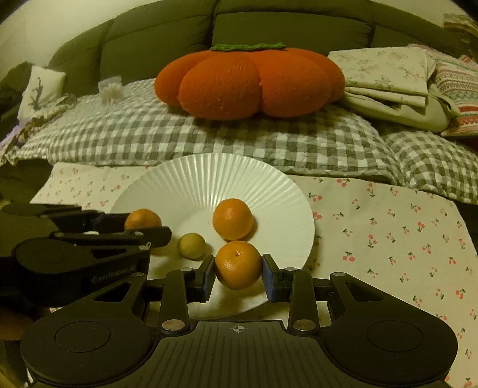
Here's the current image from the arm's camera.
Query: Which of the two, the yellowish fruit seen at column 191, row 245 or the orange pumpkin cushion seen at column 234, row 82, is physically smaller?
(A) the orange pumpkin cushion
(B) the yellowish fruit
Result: (B)
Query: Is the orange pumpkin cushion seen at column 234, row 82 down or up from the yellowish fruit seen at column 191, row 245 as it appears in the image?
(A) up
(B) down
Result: (A)
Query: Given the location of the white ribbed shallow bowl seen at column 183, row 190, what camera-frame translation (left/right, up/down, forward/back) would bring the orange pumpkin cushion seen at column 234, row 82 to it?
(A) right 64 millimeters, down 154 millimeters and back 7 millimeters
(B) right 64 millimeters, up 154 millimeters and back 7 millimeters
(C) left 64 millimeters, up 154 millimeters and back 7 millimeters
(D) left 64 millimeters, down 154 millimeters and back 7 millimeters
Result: (D)
